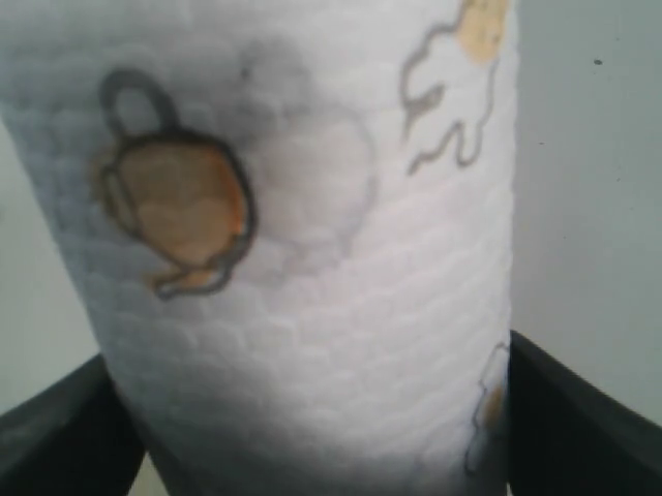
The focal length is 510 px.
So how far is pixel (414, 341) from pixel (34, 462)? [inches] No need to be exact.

2 in

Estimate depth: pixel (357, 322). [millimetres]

64 mm

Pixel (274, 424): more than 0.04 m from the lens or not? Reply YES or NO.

YES

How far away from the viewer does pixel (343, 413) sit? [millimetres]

70 mm

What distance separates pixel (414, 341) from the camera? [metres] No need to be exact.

0.07 m

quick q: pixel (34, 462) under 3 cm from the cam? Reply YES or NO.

NO

